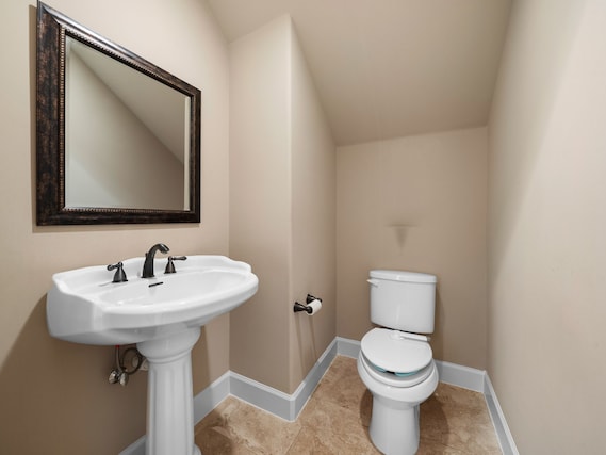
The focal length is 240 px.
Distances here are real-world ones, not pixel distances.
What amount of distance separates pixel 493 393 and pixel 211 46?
248 centimetres

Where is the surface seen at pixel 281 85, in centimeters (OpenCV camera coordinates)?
(-11, -74, 125)

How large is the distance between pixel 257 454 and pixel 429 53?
85.6 inches

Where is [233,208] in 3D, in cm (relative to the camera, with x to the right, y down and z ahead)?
(-41, -11, 144)

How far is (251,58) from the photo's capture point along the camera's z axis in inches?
53.7

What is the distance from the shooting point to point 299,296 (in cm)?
136

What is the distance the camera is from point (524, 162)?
2.98ft

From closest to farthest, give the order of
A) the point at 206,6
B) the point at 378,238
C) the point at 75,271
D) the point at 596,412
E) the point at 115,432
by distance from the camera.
the point at 596,412, the point at 75,271, the point at 115,432, the point at 206,6, the point at 378,238

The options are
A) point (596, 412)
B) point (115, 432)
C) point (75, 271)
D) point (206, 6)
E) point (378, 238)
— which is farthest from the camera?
point (378, 238)

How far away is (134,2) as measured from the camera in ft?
3.36

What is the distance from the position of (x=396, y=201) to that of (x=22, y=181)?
1.85 m

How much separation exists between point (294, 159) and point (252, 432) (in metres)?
1.42

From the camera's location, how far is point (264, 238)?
1.32 metres

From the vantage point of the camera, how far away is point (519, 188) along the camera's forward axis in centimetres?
95

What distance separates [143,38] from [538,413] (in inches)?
82.2

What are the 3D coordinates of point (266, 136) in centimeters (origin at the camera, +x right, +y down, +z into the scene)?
(-19, -49, 130)

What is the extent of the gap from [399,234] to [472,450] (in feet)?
3.86

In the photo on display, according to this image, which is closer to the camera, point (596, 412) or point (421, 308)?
point (596, 412)

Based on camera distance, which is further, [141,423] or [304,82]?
[304,82]

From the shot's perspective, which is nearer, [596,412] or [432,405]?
[596,412]

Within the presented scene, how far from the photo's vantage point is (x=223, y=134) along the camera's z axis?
1.42 m

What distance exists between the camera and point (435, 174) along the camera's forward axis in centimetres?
161

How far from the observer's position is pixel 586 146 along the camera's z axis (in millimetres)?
569
